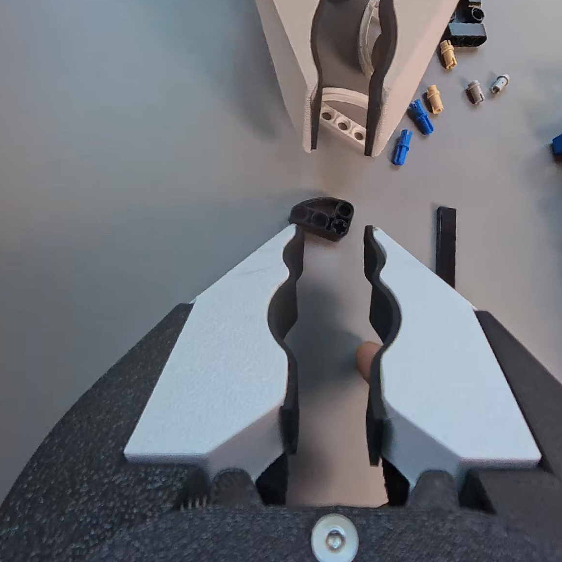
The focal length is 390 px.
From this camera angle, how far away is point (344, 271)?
0.513 feet

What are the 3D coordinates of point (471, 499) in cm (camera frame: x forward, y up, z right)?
(6.1, -3.5, 3.1)

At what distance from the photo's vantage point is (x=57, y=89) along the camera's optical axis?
15.6 cm

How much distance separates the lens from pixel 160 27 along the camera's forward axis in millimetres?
164

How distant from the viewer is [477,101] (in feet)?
0.561

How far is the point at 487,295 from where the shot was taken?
0.528 feet

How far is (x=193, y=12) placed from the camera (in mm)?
166

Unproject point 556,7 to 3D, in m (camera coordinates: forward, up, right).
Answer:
(0.189, 0.151, 0.153)

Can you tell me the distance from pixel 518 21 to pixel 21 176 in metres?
0.239

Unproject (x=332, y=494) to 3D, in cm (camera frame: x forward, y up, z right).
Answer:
(14.4, -7.7, 2.1)

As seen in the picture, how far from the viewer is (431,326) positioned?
8.5cm

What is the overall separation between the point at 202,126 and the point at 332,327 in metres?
0.095

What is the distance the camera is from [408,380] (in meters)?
0.074

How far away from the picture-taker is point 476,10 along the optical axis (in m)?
0.175
